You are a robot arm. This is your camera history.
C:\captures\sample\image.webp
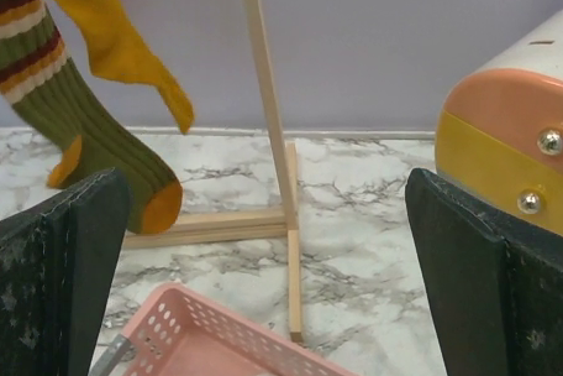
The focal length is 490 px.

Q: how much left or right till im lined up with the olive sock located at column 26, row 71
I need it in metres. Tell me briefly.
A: Approximately 0.180 m to the left.
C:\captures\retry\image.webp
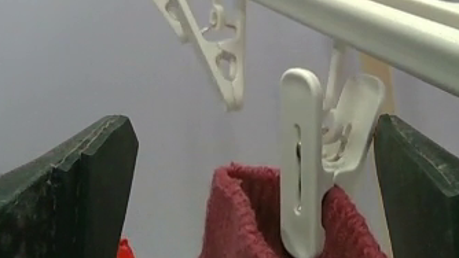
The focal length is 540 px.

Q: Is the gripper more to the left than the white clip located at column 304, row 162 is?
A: Yes
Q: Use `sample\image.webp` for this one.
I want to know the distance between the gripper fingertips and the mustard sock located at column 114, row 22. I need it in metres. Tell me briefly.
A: 0.396 m away.
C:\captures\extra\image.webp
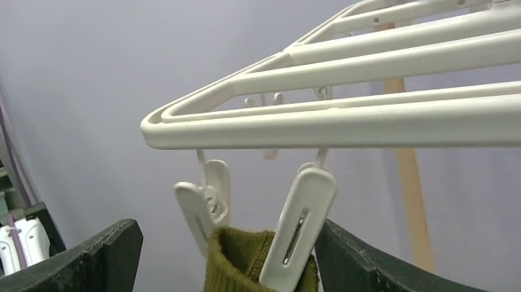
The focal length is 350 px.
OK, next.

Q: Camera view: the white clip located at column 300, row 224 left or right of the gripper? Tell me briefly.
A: Right, as far as I can tell.
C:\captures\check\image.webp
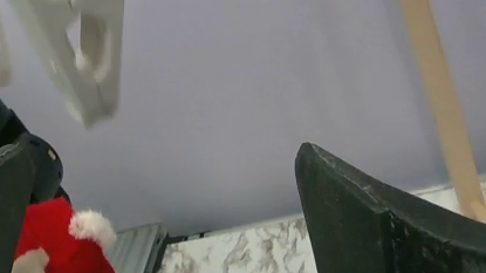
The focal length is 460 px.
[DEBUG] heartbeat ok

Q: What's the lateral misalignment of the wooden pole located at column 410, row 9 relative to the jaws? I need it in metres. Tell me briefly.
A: Around 0.216 m to the right.
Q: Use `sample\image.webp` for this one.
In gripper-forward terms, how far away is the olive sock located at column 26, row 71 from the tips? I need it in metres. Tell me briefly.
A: Around 0.173 m forward.
